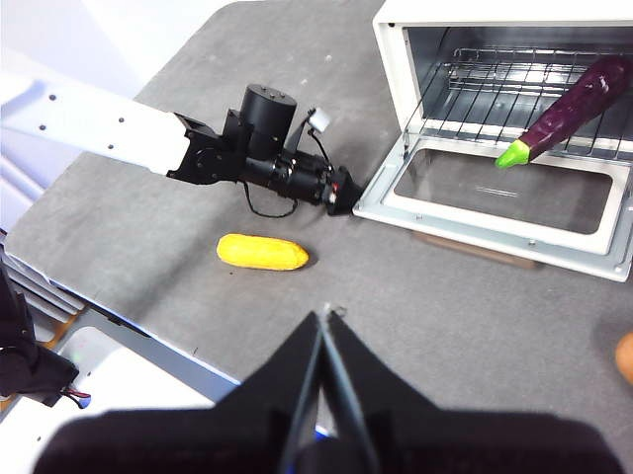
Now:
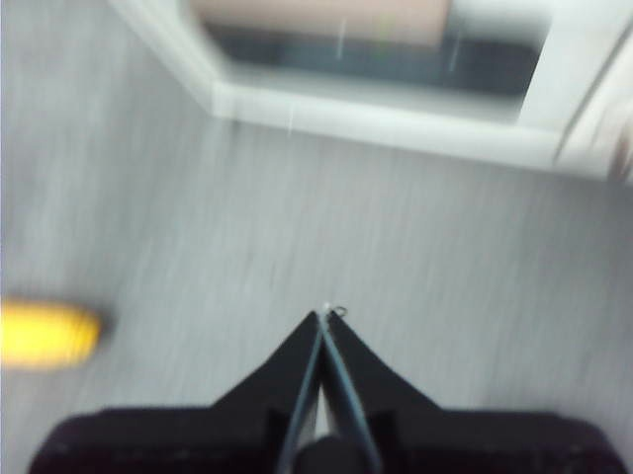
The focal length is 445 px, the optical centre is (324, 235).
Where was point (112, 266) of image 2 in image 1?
[317, 226]
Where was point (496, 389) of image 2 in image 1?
[606, 319]
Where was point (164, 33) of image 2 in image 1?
[398, 77]
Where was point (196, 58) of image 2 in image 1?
[408, 97]
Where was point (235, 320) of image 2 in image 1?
[402, 263]
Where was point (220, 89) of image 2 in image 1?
[413, 122]
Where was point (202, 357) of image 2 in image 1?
[375, 285]
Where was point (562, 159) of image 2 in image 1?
out of view
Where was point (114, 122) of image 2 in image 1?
[330, 147]
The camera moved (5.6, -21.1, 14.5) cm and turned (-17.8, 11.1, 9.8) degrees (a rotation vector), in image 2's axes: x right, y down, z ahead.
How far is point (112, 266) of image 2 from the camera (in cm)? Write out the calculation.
In image 1: (317, 226)
Lens distortion: small
Corrected for the turn = (317, 226) rotated by (17.8, -11.1, -9.8) degrees = (212, 90)
Disparity in y = 90 - 266 = -176 px
Pixels from centre = 90 - 235 = -145 px
Depth = (focal length * move down - pixels from centre * move ahead) / disparity = (445 * (-21.1) - (-145) * 14.5) / (-176) = (-9389.5 - (-2102.5)) / (-176) = -7287 / (-176) = 41.4 cm
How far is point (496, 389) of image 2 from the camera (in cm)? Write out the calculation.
In image 1: (606, 319)
Lens distortion: small
Corrected for the turn = (606, 319) rotated by (17.8, -11.1, -9.8) degrees = (496, 140)
Disparity in y = 140 - 389 = -249 px
Pixels from centre = 140 - 235 = -95 px
Depth = (focal length * move down - pixels from centre * move ahead) / disparity = (445 * (-21.1) - (-95) * 14.5) / (-249) = (-9389.5 - (-1377.5)) / (-249) = -8012 / (-249) = 32.2 cm
